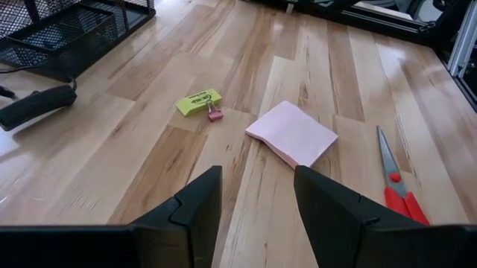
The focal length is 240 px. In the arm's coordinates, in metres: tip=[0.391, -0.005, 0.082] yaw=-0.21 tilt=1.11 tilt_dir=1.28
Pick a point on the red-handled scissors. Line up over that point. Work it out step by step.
Red-handled scissors: pixel (399, 189)
Spot straight below the gripper: (233, 249)
Offset right in the picture ≈ 0.163 m
Offset up in the picture ≈ 0.061 m
Picture right, in the arm's axes = (cos(yaw), sin(yaw)) = (cos(-0.21), sin(-0.21)) = (0.978, -0.208)
Picture up, in the arm's axes = (-sin(yaw), cos(yaw)) = (0.208, 0.978)
Move = offset right · picture right + offset up · picture up = 0.163 · (0.978, -0.208) + 0.061 · (0.208, 0.978) = (0.172, 0.026) m
Goal = tip + move = (0.391, -0.005) + (0.172, 0.026) = (0.563, 0.021) m
Distance to move = √(0.172² + 0.026²) = 0.174 m
Lined up before moving (within 0.02 m)? 0.174 ≥ 0.02, so no
